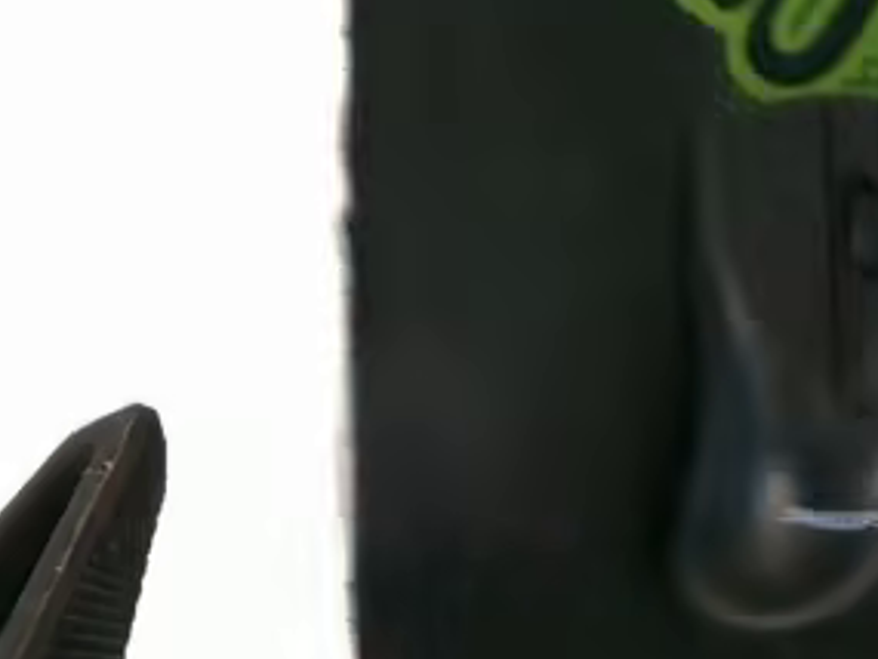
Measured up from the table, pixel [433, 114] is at 0 millimetres.
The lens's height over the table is 205 millimetres.
